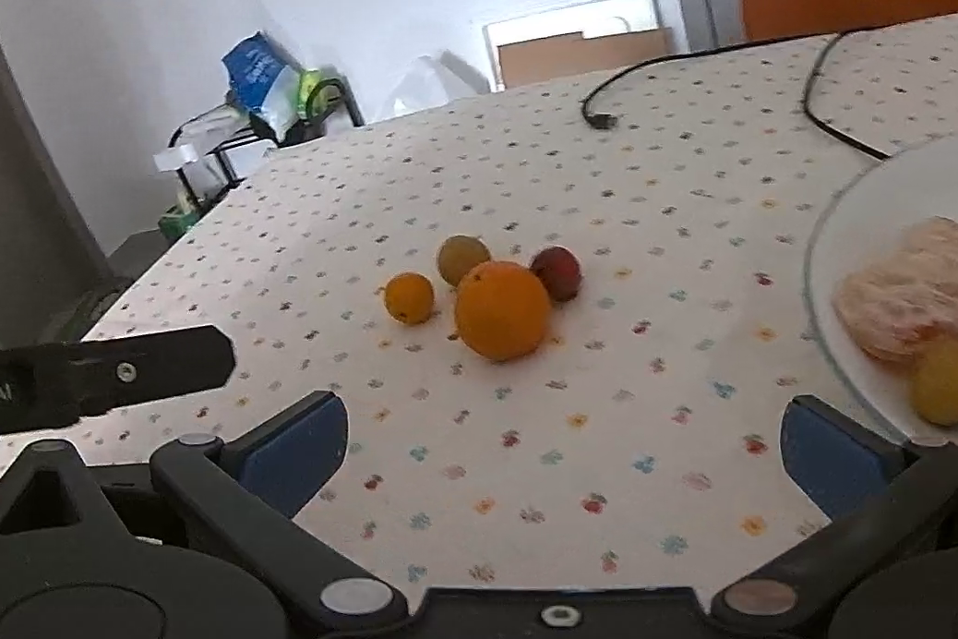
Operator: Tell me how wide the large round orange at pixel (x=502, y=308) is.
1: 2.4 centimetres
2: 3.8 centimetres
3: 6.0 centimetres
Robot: 2
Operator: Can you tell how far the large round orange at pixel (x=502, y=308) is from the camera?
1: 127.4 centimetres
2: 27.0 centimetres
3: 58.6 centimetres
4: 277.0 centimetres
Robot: 2
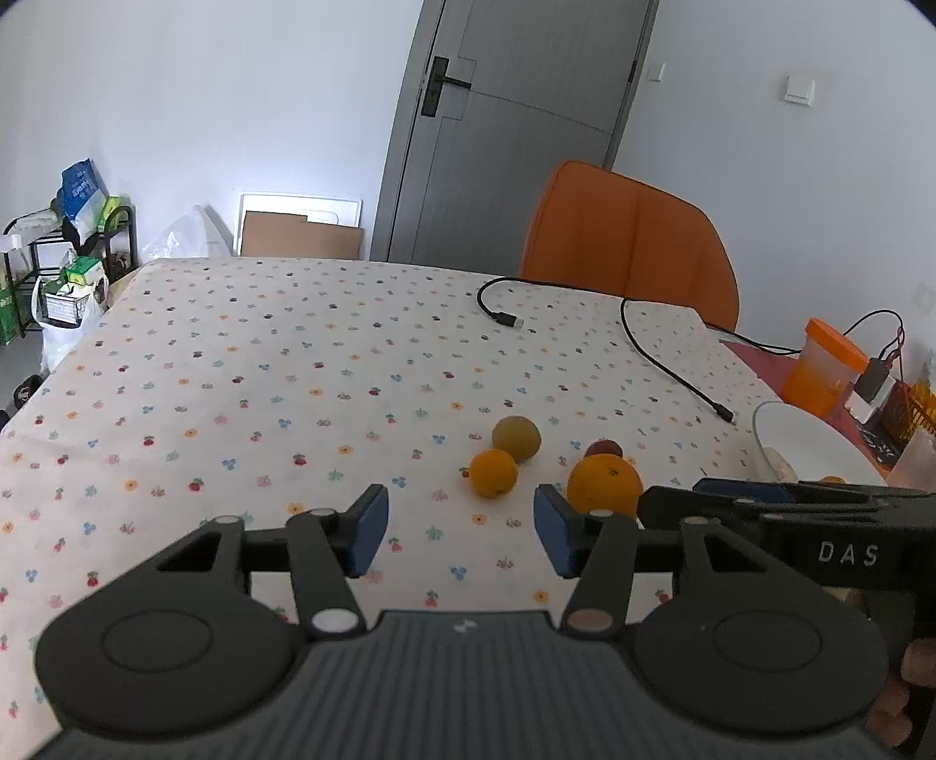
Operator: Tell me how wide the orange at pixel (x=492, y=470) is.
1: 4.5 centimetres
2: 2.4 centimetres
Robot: 2
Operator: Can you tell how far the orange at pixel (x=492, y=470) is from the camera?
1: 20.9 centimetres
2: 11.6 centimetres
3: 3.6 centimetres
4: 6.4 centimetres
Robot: 1
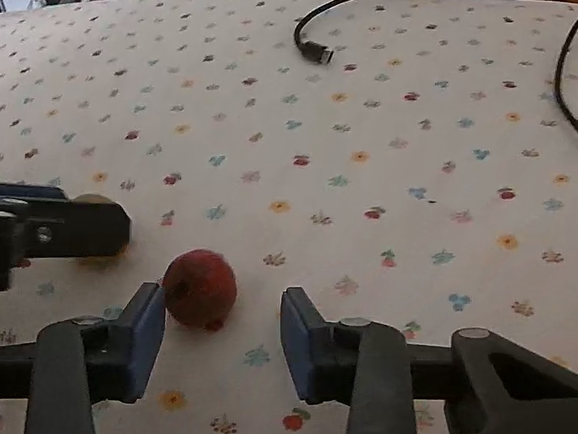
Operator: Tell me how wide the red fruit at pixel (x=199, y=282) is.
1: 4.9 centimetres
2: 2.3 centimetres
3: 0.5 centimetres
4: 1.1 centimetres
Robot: 2
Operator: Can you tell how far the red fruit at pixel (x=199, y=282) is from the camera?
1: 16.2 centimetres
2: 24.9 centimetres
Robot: 1
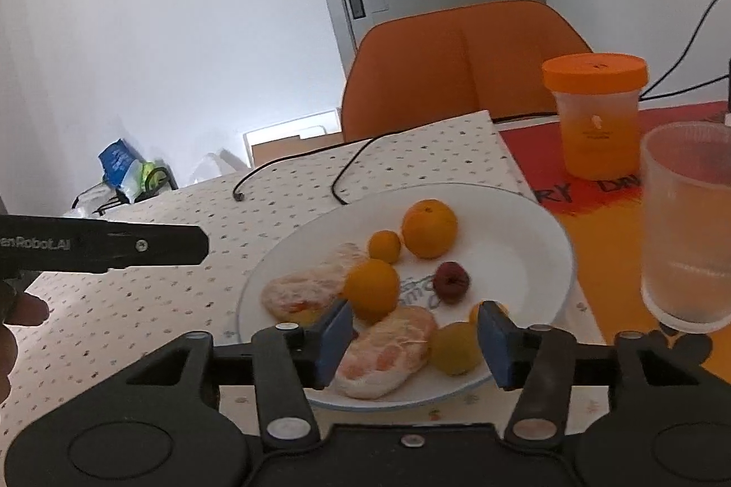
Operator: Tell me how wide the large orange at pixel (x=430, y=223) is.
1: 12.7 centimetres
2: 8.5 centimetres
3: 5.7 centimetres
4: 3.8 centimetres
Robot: 4
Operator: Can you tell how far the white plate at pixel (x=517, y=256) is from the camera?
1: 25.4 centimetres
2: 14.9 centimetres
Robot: 1
